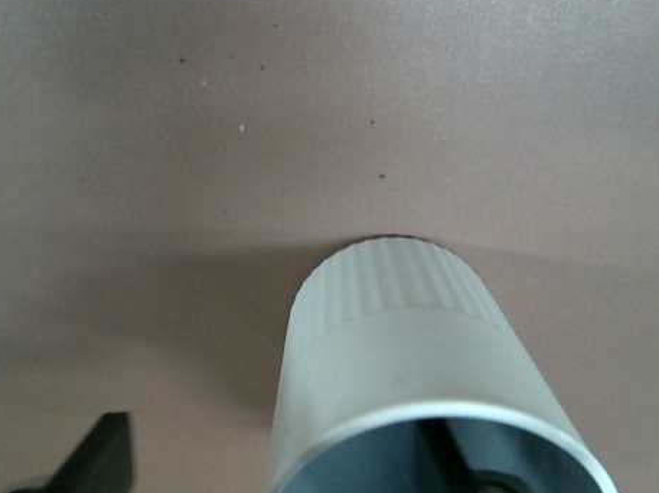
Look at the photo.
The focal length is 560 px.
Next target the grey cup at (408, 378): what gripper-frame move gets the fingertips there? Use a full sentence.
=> Getting the fingertips onto the grey cup at (408, 378) requires moving 3.1 cm to the right, 3.3 cm up and 4.5 cm back.
